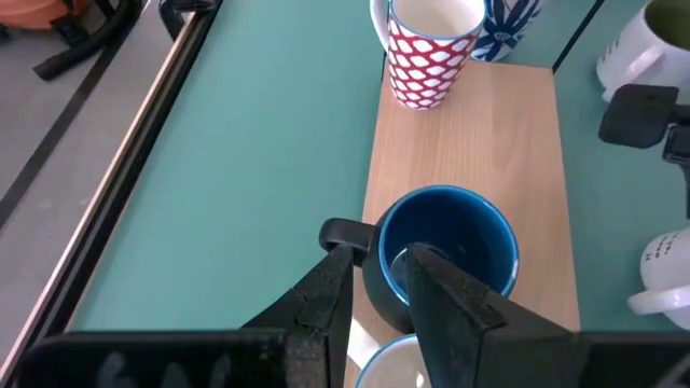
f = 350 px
Relative to the camera, is the surface at (90, 319) nearer than the surface at (28, 33)? (yes/no) yes
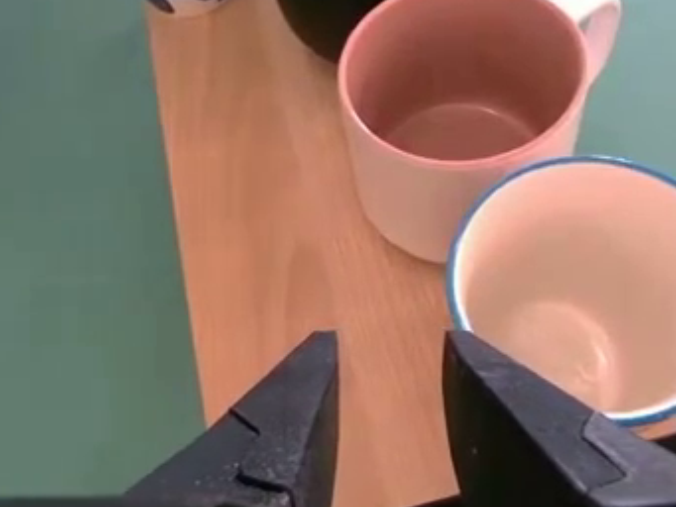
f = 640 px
Relative to the camera, is the surface at (415, 20) nearer than the surface at (76, 220)? (yes/no) yes
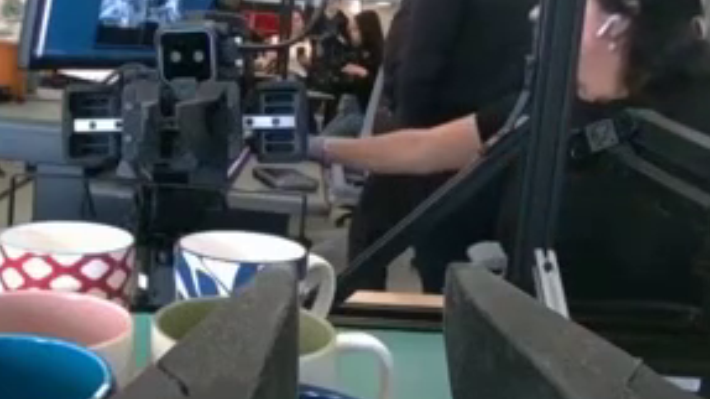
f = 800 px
Relative to the camera, is the surface at (137, 43) nearer than the surface at (241, 211)? (yes/no) no
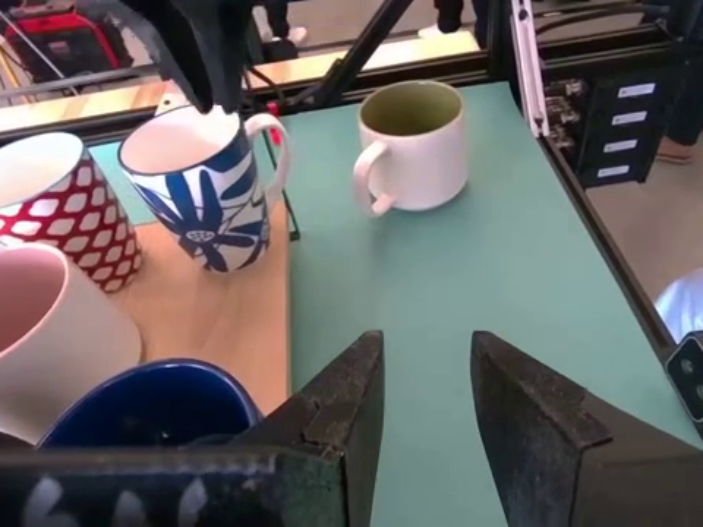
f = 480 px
Relative to the camera, is the surface at (423, 286) nearer than the surface at (88, 161)? (yes/no) no
